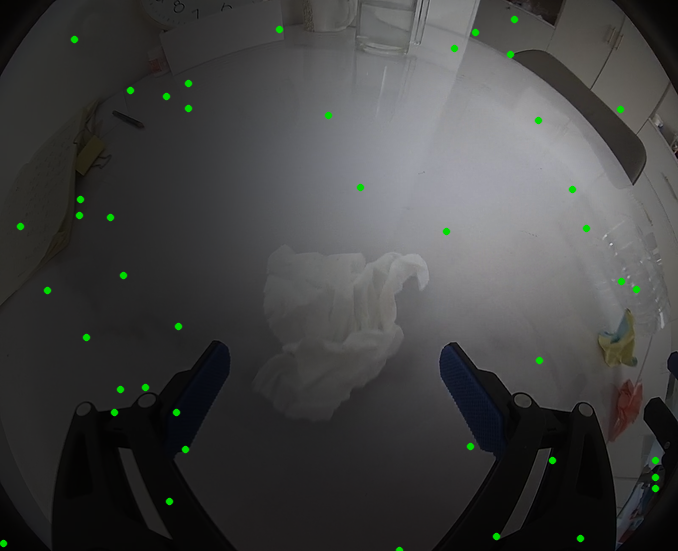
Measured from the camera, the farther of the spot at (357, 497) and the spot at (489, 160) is the spot at (489, 160).
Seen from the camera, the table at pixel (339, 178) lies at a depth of 17.3 cm.
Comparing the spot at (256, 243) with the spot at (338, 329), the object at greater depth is the spot at (256, 243).
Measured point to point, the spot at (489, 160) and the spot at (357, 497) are 27.4 cm apart.
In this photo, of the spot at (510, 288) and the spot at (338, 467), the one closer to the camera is the spot at (338, 467).
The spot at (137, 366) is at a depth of 12.4 cm.
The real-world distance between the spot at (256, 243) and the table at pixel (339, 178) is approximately 7.3 cm.
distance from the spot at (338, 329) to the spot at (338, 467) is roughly 7.7 cm
